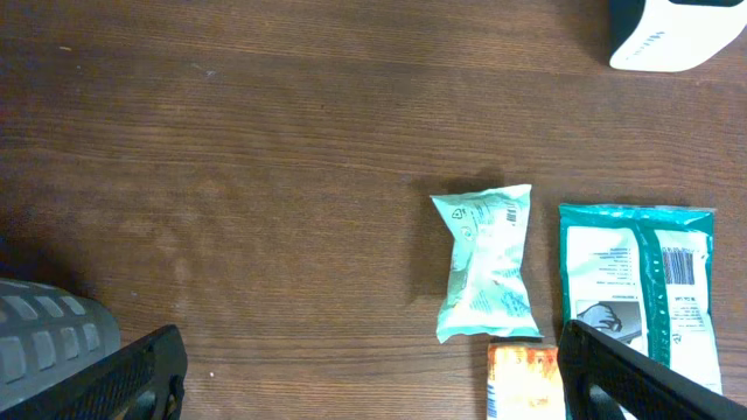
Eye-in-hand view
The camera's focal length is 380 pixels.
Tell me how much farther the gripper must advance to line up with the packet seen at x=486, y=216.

0.192 meters.

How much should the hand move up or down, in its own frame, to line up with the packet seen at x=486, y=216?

Down 0.061 meters.

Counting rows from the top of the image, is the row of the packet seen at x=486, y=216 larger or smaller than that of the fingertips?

Smaller.

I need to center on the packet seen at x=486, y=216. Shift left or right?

Right.

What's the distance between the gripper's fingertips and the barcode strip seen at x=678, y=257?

0.349 meters.

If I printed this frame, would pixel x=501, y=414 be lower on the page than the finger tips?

Yes.

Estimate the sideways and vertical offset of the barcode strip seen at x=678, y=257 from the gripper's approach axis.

Right 0.263 meters, down 0.106 meters.

